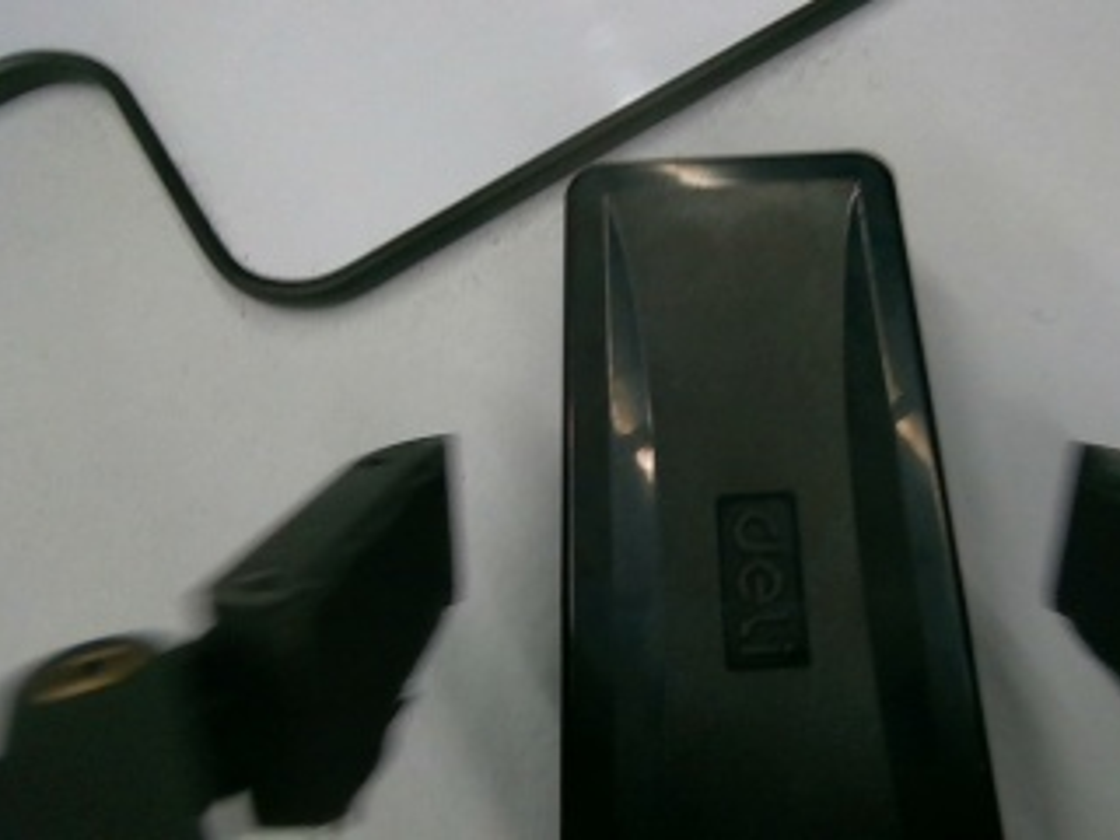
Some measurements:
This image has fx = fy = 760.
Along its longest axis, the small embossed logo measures 20mm.
